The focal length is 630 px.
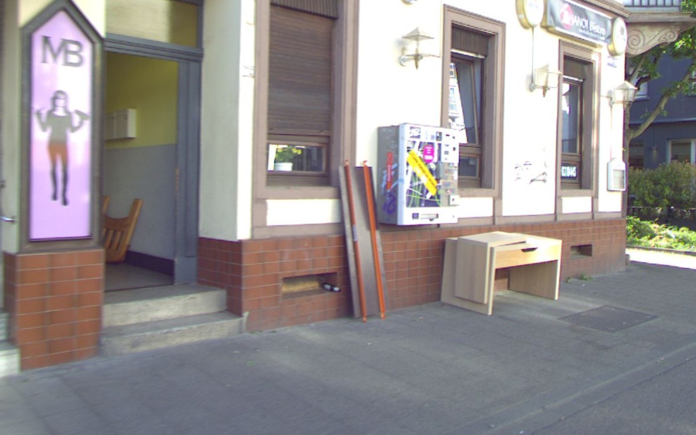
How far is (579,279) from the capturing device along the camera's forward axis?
9.32m

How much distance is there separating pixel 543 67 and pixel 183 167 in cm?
541

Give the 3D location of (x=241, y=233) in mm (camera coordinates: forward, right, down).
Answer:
(5683, -971, 139)

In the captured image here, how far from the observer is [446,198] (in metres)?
7.00

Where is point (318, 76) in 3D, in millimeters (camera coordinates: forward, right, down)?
(6354, -303, -1396)

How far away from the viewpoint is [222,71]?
5.74 meters

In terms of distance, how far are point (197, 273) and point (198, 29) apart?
2.30 meters

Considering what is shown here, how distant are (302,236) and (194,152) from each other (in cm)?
131

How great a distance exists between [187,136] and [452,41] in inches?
140

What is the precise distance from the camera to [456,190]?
24.8 feet

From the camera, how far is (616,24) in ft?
33.7

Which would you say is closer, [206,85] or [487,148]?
[206,85]

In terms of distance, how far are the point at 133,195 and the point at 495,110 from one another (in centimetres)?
475

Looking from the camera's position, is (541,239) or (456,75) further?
(456,75)

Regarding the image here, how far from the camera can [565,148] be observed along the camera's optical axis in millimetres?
9943

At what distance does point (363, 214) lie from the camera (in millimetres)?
6497

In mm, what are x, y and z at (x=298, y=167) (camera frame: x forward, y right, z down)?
(6276, -503, -486)

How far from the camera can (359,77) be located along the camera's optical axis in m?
6.52

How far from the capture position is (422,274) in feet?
23.7

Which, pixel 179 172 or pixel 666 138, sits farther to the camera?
pixel 666 138

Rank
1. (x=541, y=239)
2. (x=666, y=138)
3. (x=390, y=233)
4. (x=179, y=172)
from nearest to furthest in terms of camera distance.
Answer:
(x=179, y=172) < (x=390, y=233) < (x=541, y=239) < (x=666, y=138)

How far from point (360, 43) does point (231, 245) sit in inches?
96.3

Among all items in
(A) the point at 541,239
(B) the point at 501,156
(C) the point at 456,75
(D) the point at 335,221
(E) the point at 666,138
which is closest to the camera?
(D) the point at 335,221
